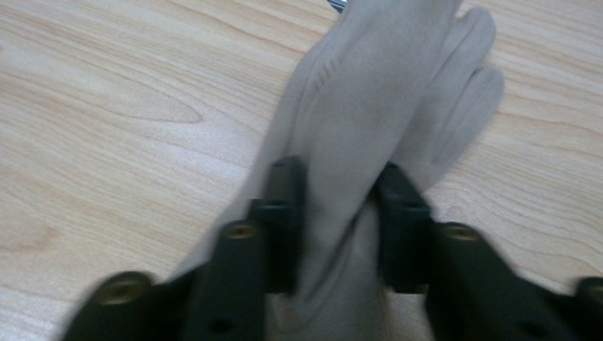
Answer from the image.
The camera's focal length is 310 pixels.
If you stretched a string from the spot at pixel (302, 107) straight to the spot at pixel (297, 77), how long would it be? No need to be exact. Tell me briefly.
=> Best guess: 2 cm.
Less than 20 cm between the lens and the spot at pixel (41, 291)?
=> yes
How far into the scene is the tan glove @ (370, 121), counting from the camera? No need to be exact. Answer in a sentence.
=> I'd say 10 cm.
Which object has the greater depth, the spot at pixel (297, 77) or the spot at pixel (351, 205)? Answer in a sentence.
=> It would be the spot at pixel (297, 77).
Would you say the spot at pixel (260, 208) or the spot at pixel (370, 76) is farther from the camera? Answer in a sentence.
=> The spot at pixel (370, 76) is the farther one.
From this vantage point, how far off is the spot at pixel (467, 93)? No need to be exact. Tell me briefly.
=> 11 cm.
